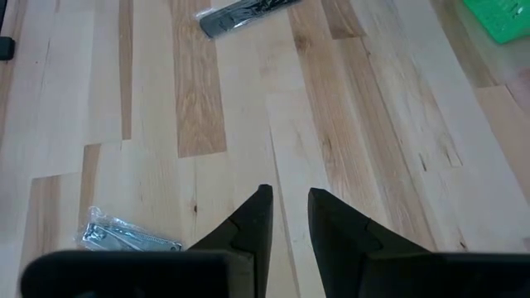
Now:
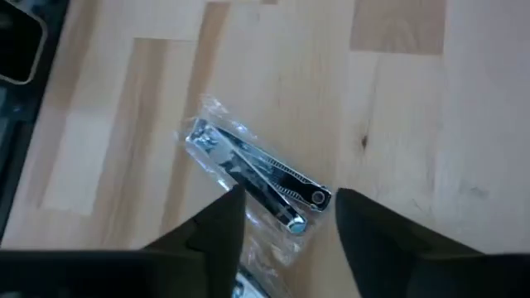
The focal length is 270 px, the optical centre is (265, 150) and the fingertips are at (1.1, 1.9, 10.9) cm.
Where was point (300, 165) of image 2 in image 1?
[159, 233]
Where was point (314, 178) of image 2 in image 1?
[169, 238]
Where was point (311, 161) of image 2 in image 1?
[166, 228]
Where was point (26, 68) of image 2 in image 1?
out of view
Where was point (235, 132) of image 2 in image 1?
[115, 225]
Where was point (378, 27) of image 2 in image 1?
[191, 142]
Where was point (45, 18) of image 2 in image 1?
out of view
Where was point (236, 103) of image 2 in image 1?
[114, 206]
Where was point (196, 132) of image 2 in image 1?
[88, 233]
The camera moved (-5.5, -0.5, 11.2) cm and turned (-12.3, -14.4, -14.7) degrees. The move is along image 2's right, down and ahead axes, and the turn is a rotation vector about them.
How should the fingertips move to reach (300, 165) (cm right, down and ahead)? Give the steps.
In image 1: (159, 233)
Lens distortion: small
Corrected for the turn = (159, 233) rotated by (12.3, 14.4, 14.7) degrees = (225, 151)
Shift in x = 225 - 300 = -75 px
Pixels from centre = 225 - 265 = -40 px
Depth = (focal length * move right - pixels from centre * move ahead) / shift = (270 * (-5.5) - (-40) * 11.2) / (-75) = (-1485 - (-448)) / (-75) = -1037 / (-75) = 13.8 cm
Right of the camera = (x - centre x) * depth / focal length = (300 - 265) * 13.8 / 270 = 1.8 cm
Down from the camera = (y - centre y) * depth / focal length = (165 - 150) * 13.8 / 270 = 0.8 cm
Offset = (right, down, depth) - fingertips = (1.8, 0.8, 13.8) - (1.1, 1.9, 10.9) = (0.7, -1.1, 2.9) cm
Is that point where the fingertips would close? no
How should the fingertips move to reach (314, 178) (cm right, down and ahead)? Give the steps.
In image 1: (169, 238)
Lens distortion: small
Corrected for the turn = (169, 238) rotated by (12.3, 14.4, 14.7) degrees = (232, 158)
Shift in x = 232 - 314 = -82 px
Pixels from centre = 232 - 265 = -33 px
Depth = (focal length * move right - pixels from centre * move ahead) / shift = (270 * (-5.5) - (-33) * 11.2) / (-82) = (-1485 - (-369.6)) / (-82) = -1115.4 / (-82) = 13.6 cm
Right of the camera = (x - centre x) * depth / focal length = (314 - 265) * 13.6 / 270 = 2.5 cm
Down from the camera = (y - centre y) * depth / focal length = (178 - 150) * 13.6 / 270 = 1.4 cm
Offset = (right, down, depth) - fingertips = (2.5, 1.4, 13.6) - (1.1, 1.9, 10.9) = (1.4, -0.5, 2.7) cm
Is that point where the fingertips would close? no
